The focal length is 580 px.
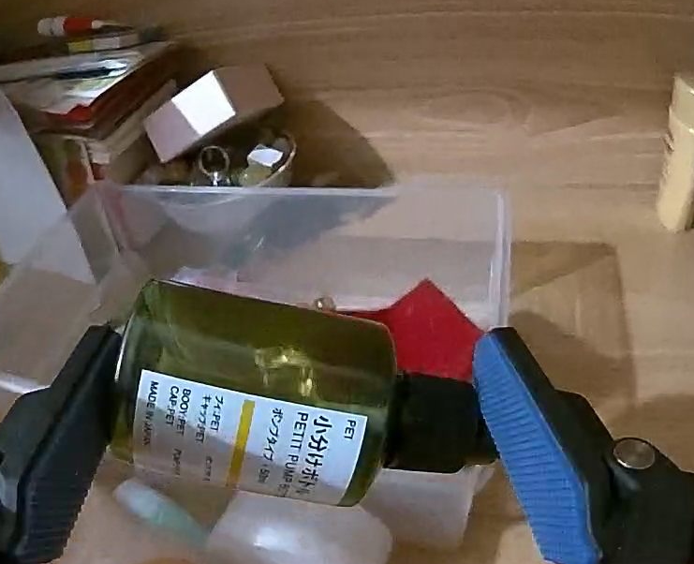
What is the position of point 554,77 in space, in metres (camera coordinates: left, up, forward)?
(-0.141, 0.131, 0.351)

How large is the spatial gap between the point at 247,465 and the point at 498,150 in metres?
0.344

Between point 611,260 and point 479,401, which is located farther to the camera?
point 611,260

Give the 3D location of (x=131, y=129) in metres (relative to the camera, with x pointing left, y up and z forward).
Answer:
(0.149, 0.103, 0.370)

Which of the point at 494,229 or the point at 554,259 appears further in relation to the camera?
the point at 554,259

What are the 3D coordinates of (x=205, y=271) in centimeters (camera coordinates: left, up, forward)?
(9.4, 0.6, 37.9)

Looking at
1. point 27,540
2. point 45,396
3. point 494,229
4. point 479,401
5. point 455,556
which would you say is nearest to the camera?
point 27,540

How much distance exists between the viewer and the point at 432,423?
0.112m

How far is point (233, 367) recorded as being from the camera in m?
0.103

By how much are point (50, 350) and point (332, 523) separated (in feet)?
0.699

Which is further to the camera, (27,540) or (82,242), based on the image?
(82,242)

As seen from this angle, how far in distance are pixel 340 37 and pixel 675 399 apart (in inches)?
12.16

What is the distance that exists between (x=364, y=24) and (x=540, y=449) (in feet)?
1.112

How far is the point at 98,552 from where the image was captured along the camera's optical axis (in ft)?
0.584

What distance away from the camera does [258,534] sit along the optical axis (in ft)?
0.600

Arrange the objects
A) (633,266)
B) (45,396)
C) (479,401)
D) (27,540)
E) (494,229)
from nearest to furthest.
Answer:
(27,540) < (45,396) < (479,401) < (494,229) < (633,266)

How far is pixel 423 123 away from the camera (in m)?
0.399

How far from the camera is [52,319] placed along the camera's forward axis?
0.315 meters

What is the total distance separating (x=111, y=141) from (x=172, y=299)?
292mm

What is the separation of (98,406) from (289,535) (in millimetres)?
109

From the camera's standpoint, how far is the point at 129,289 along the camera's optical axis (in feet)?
1.244

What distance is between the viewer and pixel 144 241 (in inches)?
14.71

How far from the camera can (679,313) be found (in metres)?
0.298
